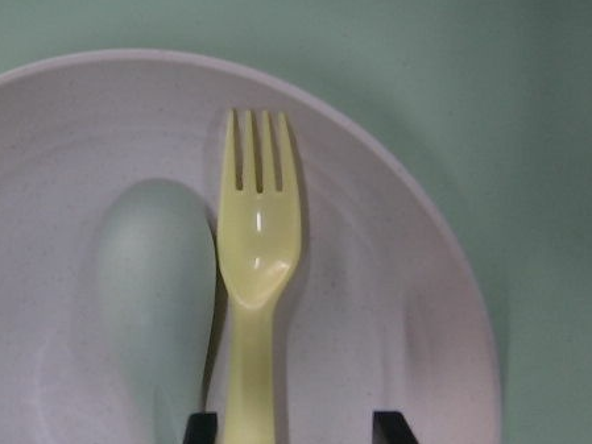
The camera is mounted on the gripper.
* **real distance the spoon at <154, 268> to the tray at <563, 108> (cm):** 13.4
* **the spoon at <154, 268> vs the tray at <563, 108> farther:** tray
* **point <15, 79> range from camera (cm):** 15.8
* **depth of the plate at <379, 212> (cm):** 17.7
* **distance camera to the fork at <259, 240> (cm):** 17.9
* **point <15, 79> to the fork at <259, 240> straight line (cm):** 8.0
